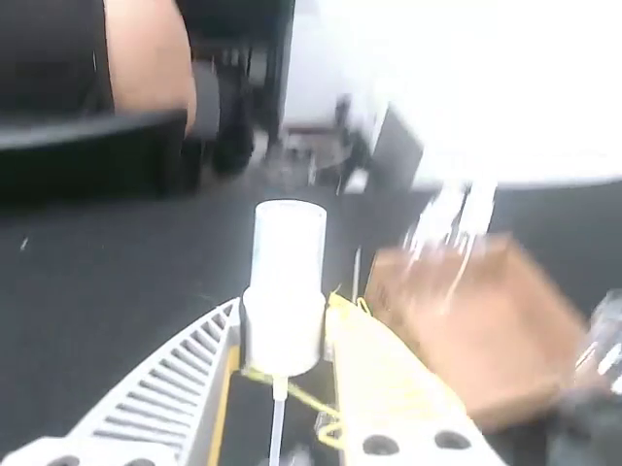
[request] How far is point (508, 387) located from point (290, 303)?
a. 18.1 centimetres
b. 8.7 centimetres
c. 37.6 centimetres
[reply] c
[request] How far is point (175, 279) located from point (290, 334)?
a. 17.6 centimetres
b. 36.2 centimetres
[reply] b
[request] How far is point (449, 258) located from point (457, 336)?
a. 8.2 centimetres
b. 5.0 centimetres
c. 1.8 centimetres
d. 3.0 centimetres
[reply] a
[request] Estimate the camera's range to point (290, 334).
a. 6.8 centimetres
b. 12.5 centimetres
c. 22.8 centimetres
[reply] b
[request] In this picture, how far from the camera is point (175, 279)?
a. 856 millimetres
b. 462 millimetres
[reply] b
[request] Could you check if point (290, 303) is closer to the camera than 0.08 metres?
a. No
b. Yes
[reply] a
